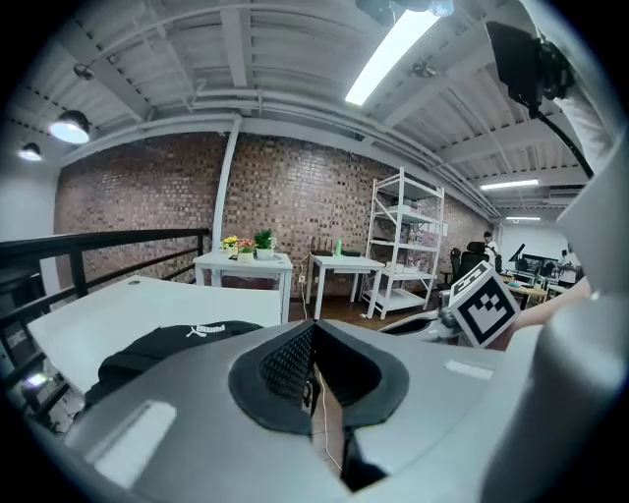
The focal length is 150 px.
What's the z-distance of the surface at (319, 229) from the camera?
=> Approximately 2076 mm
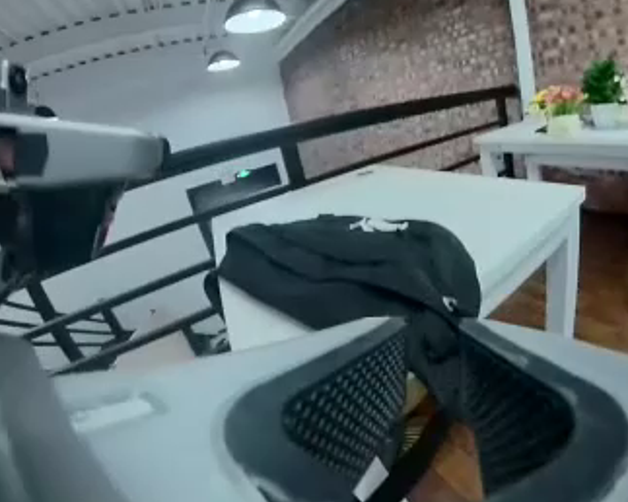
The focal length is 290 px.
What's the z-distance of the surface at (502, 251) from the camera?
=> Approximately 340 mm
